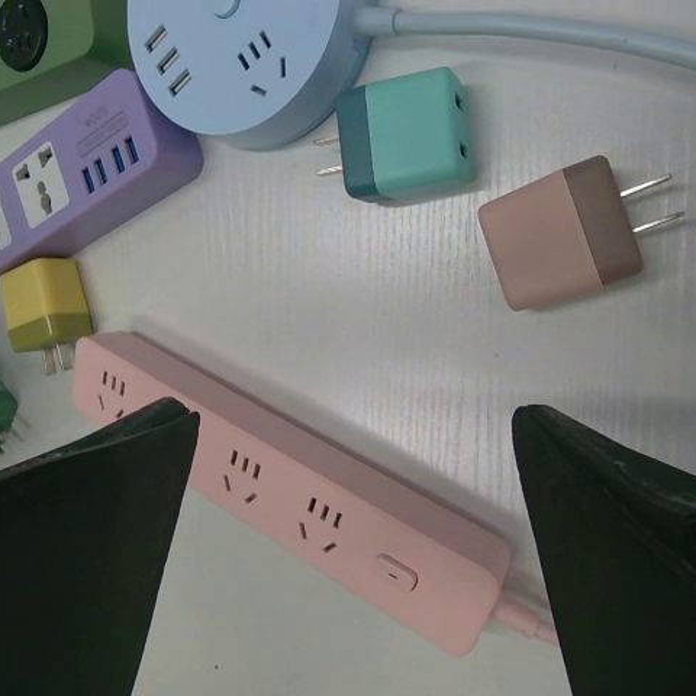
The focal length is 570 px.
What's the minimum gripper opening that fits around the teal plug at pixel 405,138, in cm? 4.8 centimetres
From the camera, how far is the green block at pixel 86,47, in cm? 26.5 centimetres
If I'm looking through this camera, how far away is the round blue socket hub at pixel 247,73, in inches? 9.0 inches
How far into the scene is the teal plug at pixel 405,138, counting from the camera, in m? 0.207 metres
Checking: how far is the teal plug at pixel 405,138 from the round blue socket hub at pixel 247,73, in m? 0.075 metres
